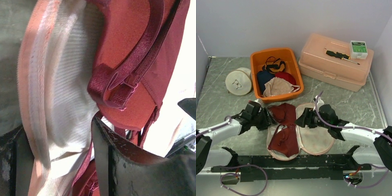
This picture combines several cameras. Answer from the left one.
### How far left or right should I steer the arm to line up with the bra at (129, 59) in centimetres?
right by 4.7

### How far ahead of the fingertips is the bra at (129, 59), measured along the gripper's pointing direction in centimetres?
2.4

